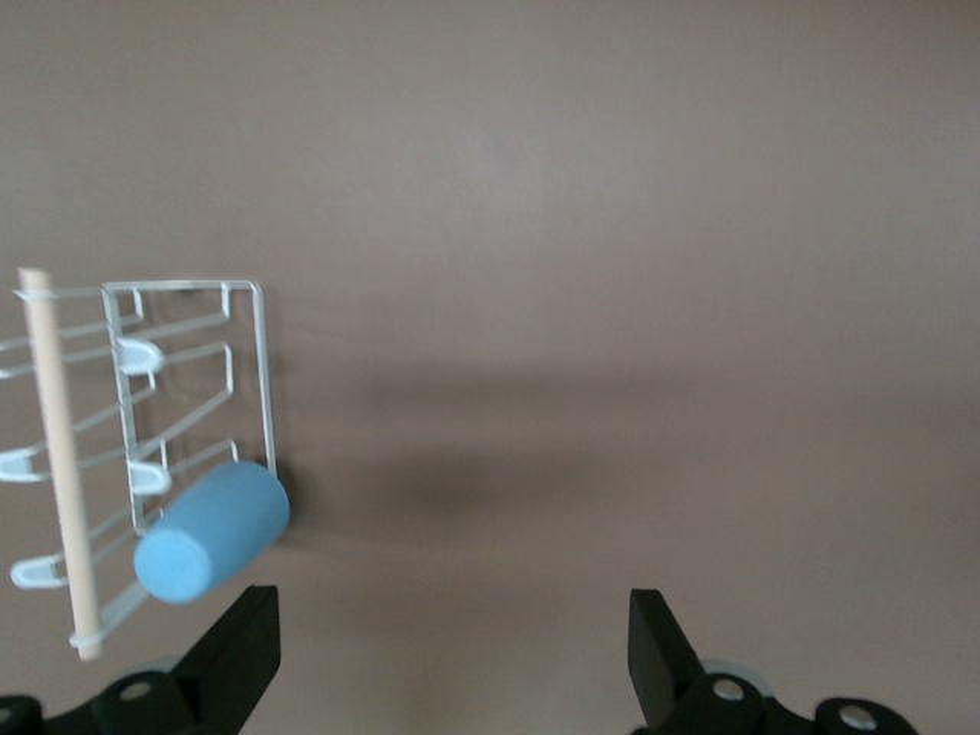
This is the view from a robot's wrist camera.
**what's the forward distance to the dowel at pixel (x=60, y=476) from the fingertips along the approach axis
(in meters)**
~0.198 meters.

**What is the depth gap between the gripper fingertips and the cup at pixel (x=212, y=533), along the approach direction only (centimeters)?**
~24.8 centimeters.

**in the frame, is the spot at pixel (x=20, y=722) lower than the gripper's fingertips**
Yes.

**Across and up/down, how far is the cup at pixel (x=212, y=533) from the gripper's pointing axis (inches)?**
Left: 7.5 inches, then down: 2.9 inches.

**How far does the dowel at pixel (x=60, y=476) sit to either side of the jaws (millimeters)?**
Left: 258 millimeters.

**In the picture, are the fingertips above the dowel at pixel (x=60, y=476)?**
No.

